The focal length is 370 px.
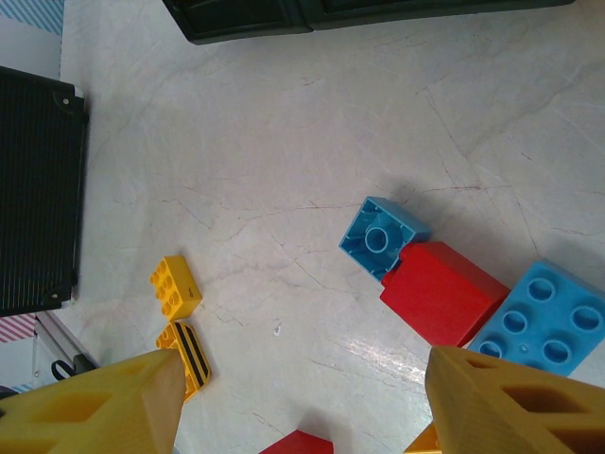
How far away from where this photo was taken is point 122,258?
424 millimetres

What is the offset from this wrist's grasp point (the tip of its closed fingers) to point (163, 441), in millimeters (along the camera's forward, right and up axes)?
(-12, -31, -12)

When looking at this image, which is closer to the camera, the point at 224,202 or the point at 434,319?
the point at 434,319

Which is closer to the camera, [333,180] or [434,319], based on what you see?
[434,319]

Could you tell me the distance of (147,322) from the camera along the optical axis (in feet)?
1.266

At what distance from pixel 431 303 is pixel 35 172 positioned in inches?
19.26

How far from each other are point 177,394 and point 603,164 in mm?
170

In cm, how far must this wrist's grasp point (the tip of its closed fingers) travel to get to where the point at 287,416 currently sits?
18.8

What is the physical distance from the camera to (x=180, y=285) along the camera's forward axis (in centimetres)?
31.5

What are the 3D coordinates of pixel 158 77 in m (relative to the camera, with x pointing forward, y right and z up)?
(0.368, -0.139, 0.151)

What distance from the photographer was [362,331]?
21.5 cm

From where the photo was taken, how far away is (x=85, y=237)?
1.636 feet

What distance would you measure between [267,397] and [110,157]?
0.342 metres

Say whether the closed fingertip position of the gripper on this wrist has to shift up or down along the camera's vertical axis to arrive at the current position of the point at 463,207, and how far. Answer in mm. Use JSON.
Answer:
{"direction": "up", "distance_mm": 45}

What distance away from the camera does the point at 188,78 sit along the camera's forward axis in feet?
1.088

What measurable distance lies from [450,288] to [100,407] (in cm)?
13.0

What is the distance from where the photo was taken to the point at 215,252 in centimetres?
30.7

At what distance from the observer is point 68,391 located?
0.231 feet

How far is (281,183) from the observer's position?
25.7 centimetres

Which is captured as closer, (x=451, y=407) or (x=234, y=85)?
(x=451, y=407)

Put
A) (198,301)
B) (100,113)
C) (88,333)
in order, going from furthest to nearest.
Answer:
(88,333) → (100,113) → (198,301)

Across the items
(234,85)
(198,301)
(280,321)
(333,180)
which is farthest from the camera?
(198,301)

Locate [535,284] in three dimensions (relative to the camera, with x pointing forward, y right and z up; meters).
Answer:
(0.141, 0.091, -0.021)

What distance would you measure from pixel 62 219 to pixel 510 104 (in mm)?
517

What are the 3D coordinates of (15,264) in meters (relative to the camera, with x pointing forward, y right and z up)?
(0.454, -0.349, -0.045)

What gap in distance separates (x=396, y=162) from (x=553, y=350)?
111mm

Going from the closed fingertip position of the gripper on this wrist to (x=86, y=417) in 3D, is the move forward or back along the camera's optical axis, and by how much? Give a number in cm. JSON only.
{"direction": "back", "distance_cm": 2.1}
